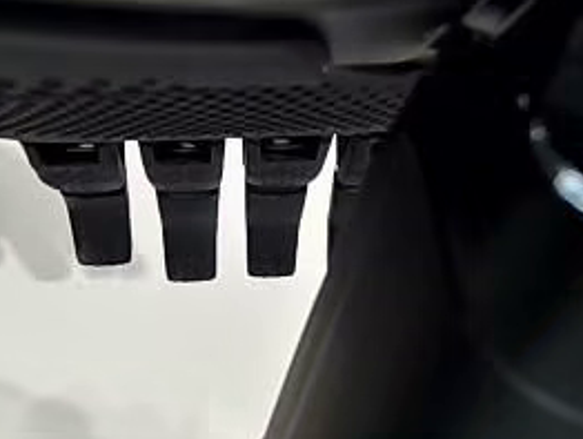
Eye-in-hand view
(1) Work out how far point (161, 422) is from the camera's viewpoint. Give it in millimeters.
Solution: approximately 288mm
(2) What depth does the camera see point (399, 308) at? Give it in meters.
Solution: approximately 0.071m
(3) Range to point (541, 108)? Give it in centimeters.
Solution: approximately 6.2cm
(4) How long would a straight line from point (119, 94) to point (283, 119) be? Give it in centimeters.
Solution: approximately 2.4cm
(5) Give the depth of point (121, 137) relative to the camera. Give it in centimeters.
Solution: approximately 10.0cm
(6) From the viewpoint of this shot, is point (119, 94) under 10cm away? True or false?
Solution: true
